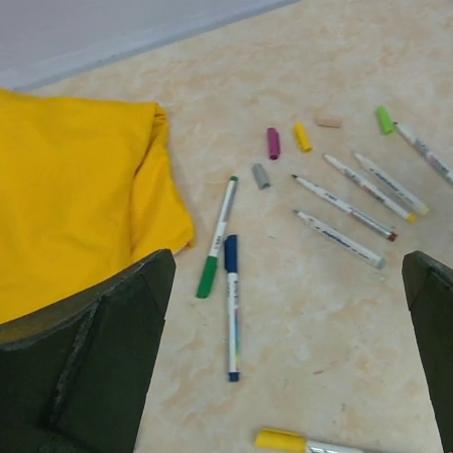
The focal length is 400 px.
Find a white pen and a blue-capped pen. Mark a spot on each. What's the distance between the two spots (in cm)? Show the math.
White pen: at (345, 170), depth ≈ 46.0 cm
Blue-capped pen: at (231, 241), depth ≈ 40.4 cm
Difference in the image plane ≈ 14.8 cm
Depth difference = 46.0 - 40.4 = 5.6 cm
Straight-line distance = sqrt(difference in the image plane^2 + depth difference^2) = sqrt(14.8^2 + 5.6^2) = 15.8 cm
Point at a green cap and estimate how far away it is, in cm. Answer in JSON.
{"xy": [385, 120], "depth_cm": 50.0}
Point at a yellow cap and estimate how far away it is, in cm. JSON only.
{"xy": [277, 437], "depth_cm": 32.0}
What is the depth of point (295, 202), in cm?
44.3
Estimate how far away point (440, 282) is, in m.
0.11
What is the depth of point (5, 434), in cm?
6.6
